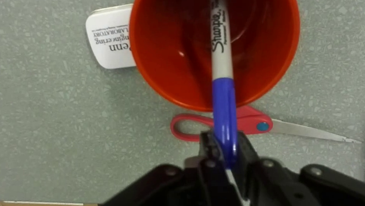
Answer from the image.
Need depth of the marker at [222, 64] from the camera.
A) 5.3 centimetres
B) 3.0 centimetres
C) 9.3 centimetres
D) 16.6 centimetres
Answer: D
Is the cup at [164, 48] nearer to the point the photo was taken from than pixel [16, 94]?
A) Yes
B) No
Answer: A
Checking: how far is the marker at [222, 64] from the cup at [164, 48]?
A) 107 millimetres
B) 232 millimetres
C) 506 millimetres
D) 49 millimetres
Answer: D
